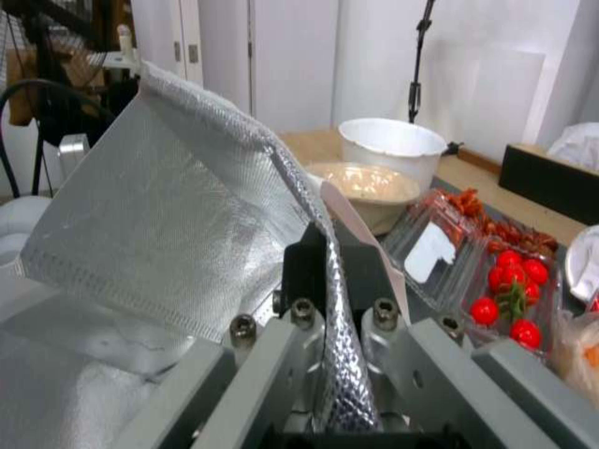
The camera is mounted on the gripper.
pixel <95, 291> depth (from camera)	17.5 cm
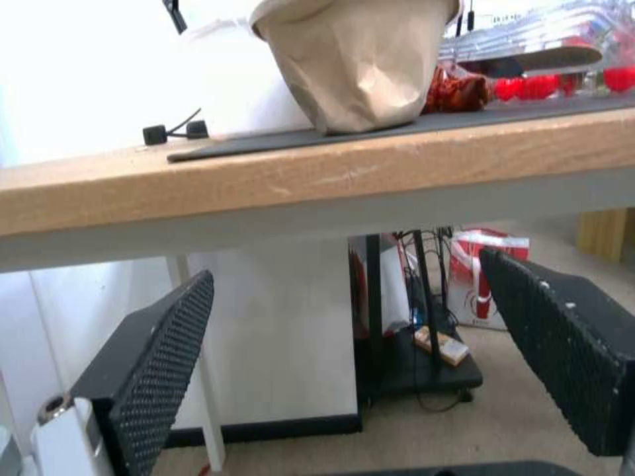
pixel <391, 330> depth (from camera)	119.8 cm
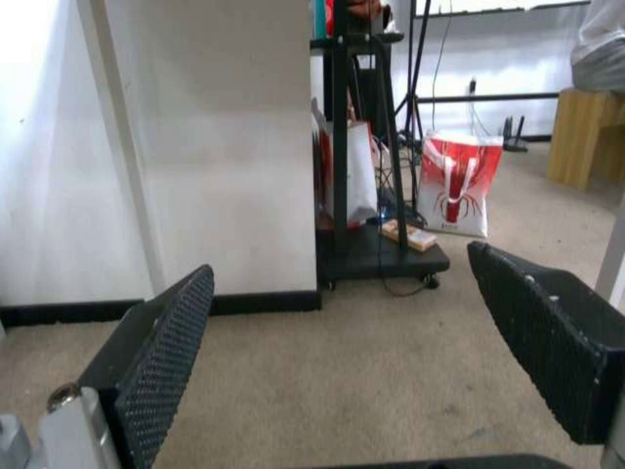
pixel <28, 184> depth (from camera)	80.1 cm
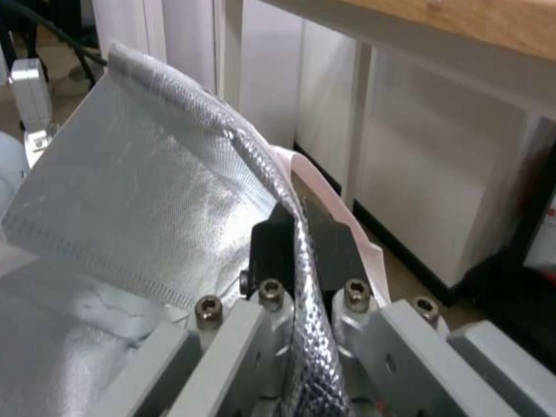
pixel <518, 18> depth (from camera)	17.3 cm
